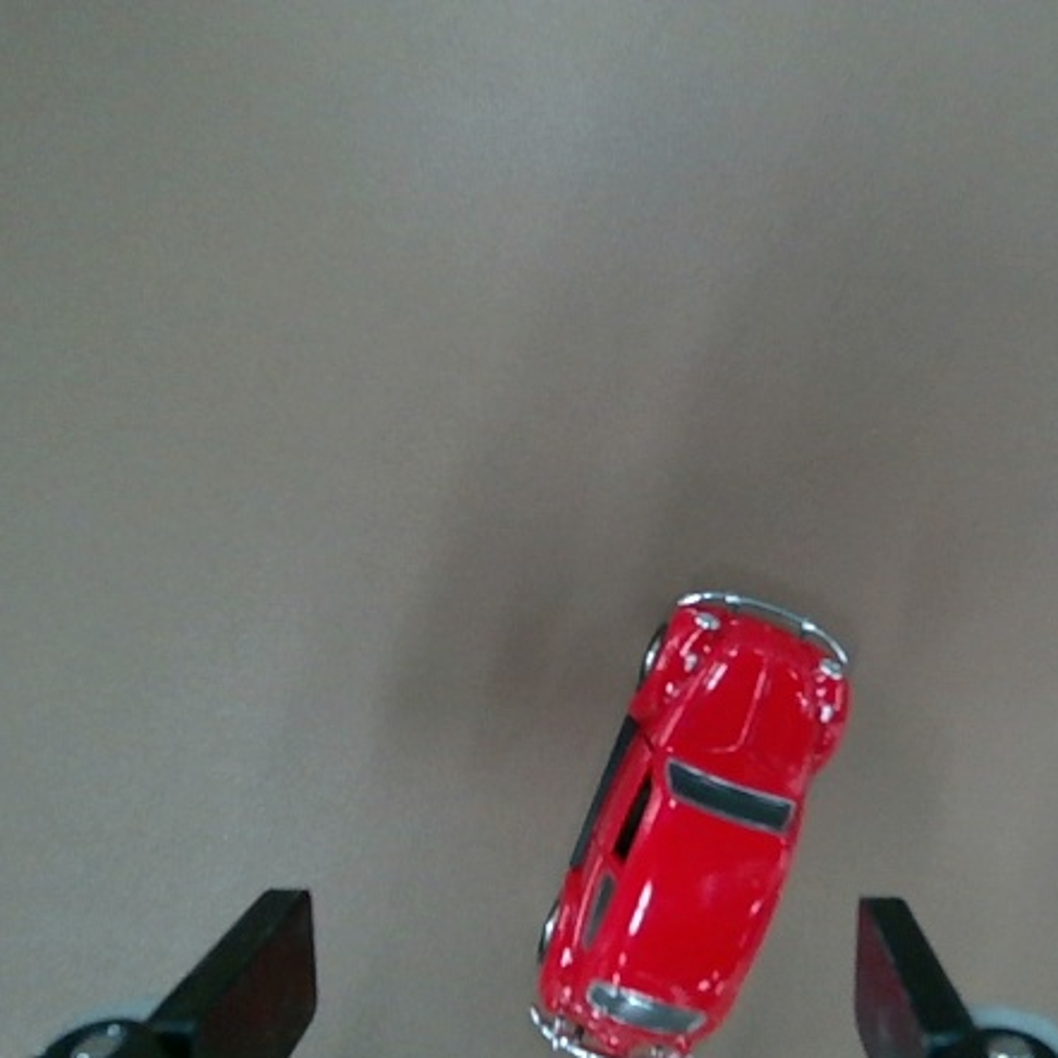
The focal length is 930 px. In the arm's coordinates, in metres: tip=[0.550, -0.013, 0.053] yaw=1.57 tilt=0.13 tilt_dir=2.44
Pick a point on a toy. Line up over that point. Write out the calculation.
Toy: at (697, 836)
Where the gripper would land: (589, 856)
Offset right in the picture ~ 0.022 m
Offset up in the picture ~ 0.007 m
Picture right, in the arm's axes = (cos(yaw), sin(yaw)) = (cos(1.57), sin(1.57)) = (0.001, 1.000)
Picture up, in the arm's axes = (-sin(yaw), cos(yaw)) = (-1.000, 0.001)
Move = offset right * picture right + offset up * picture up = 0.022 * (0.001, 1.000) + 0.007 * (-1.000, 0.001) = (-0.007, 0.022) m
Goal = tip + move = (0.550, -0.013) + (-0.007, 0.022) = (0.543, 0.009) m
Distance to move = sqrt((-0.007)**2 + 0.022**2) = 0.023 m
Lined up to begin with (within 0.02 m)? 0.023 >= 0.02, so no
